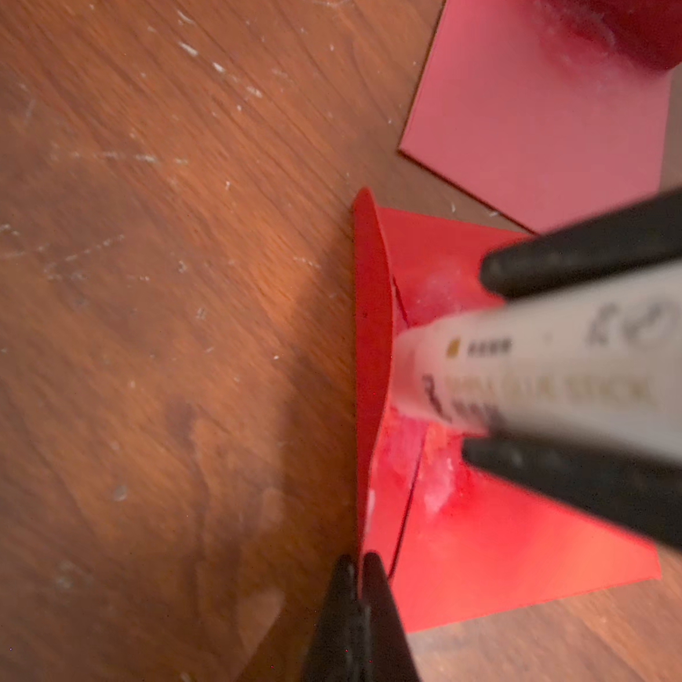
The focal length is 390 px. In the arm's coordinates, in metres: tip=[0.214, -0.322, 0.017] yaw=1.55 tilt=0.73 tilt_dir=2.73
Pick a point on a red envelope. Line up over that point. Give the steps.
Red envelope: at (536, 123)
Going straight down, the gripper lands at: (353, 558)
Offset right in the picture: about 0.071 m
Offset up in the picture: about 0.136 m
Picture right, in the arm's axes = (cos(yaw), sin(yaw)) = (cos(1.55), sin(1.55)) = (0.021, 1.000)
Picture up, in the arm's axes = (-sin(yaw), cos(yaw)) = (-1.000, 0.021)
Move = offset right * picture right + offset up * picture up = 0.071 * (0.021, 1.000) + 0.136 * (-1.000, 0.021) = (-0.135, 0.074) m
Target = tip + move = (0.214, -0.322) + (-0.135, 0.074) = (0.079, -0.248) m
Distance to move = sqrt((-0.135)^2 + 0.074^2) = 0.154 m
Already lined up (within 0.02 m)? 0.154 >= 0.02, so no
